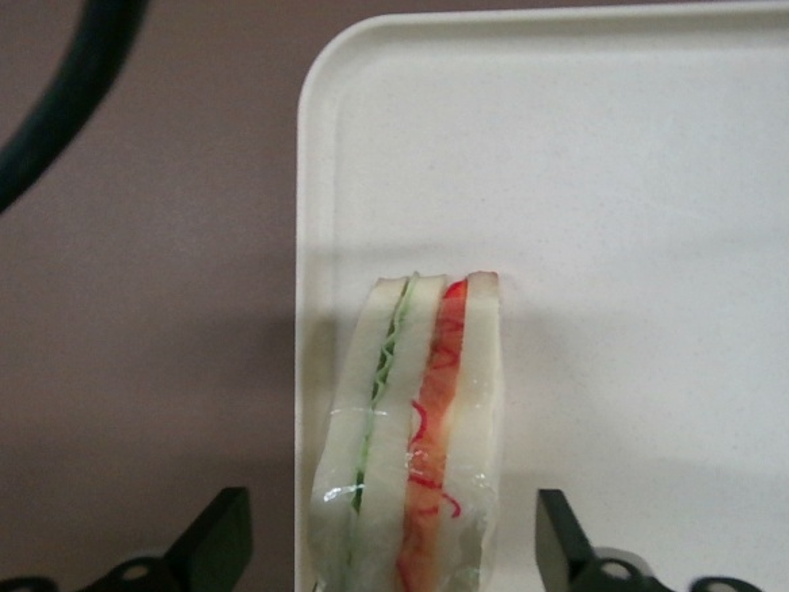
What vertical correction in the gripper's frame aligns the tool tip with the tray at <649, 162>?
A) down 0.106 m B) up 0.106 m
B) up 0.106 m
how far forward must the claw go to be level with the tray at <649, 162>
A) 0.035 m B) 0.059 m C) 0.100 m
A) 0.035 m
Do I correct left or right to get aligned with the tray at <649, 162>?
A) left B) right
B) right
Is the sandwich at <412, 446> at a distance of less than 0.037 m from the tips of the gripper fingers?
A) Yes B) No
A) Yes
